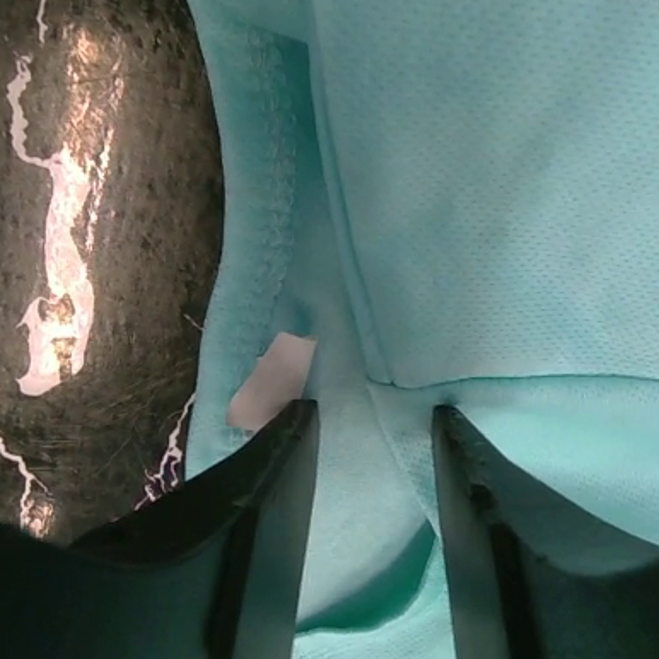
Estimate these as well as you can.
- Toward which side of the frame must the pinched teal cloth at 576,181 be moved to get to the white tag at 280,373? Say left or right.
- Left
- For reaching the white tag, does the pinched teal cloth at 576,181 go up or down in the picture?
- Down
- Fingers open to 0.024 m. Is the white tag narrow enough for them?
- Yes
